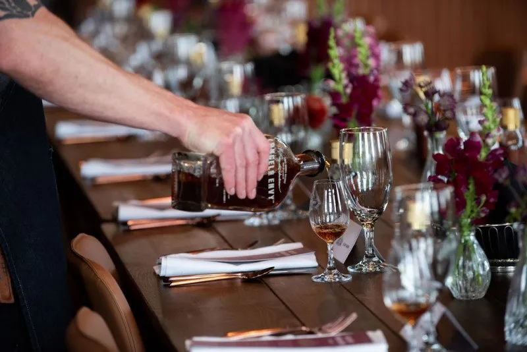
the bourbon bottle at x=211, y=188–the rolled napkin at x=238, y=260 distance (meters) = 0.12
max dimension of the bourbon bottle at x=211, y=188 (meters) = 0.21
the tall stemmed glass at x=366, y=184 measured width (meters) = 0.06
the bourbon bottle at x=211, y=188 width across (meters) = 0.08
estimated depth of the tall stemmed glass at x=366, y=184 (meters) = 1.68
range to the bourbon bottle at x=211, y=188 (meters) = 1.70
the tall stemmed glass at x=366, y=184 measured length (meters) = 0.19
the rolled napkin at x=238, y=260 length estimate (meters) = 0.22
